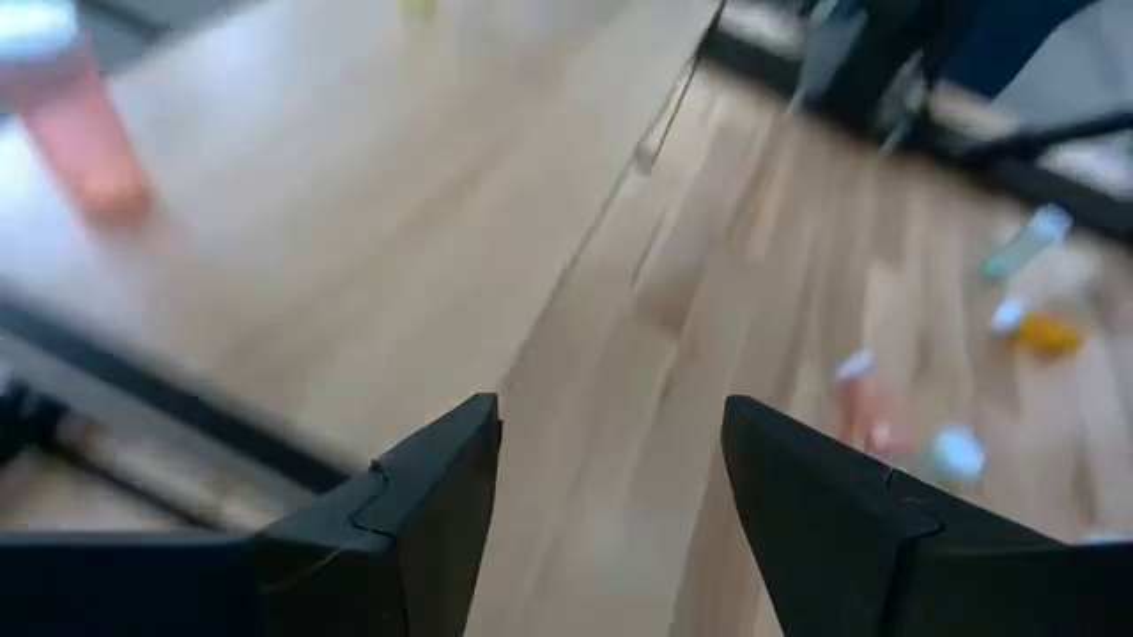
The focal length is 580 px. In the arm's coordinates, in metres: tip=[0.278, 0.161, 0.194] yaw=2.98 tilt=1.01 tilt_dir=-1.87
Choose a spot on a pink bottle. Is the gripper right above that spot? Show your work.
Pink bottle: at (53, 89)
Spot straight below the gripper: (505, 618)
Offset right in the image ~ -0.145 m
Offset up in the image ~ 0.087 m
Image right, in the arm's axes = (cos(yaw), sin(yaw)) = (cos(2.98), sin(2.98)) = (-0.987, 0.161)
Image up, in the arm's axes = (-sin(yaw), cos(yaw)) = (-0.161, -0.987)
Move = offset right * image right + offset up * image up = -0.145 * (-0.987, 0.161) + 0.087 * (-0.161, -0.987) = (0.129, -0.109) m
Goal = tip + move = (0.278, 0.161) + (0.129, -0.109) = (0.407, 0.052) m
Length of the move = sqrt(0.129**2 + (-0.109)**2) = 0.169 m
Lined up (within 0.02 m)? 0.169 >= 0.02, so no
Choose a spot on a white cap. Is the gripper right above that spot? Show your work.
White cap: at (48, 41)
Spot straight below the gripper: (505, 618)
Offset right in the image ~ -0.140 m
Offset up in the image ~ 0.088 m
Image right, in the arm's axes = (cos(yaw), sin(yaw)) = (cos(2.98), sin(2.98)) = (-0.987, 0.161)
Image up, in the arm's axes = (-sin(yaw), cos(yaw)) = (-0.161, -0.987)
Move = offset right * image right + offset up * image up = -0.140 * (-0.987, 0.161) + 0.088 * (-0.161, -0.987) = (0.124, -0.109) m
Goal = tip + move = (0.278, 0.161) + (0.124, -0.109) = (0.402, 0.052) m
Length of the move = sqrt(0.124**2 + (-0.109)**2) = 0.165 m
Lined up (within 0.02 m)? 0.165 >= 0.02, so no
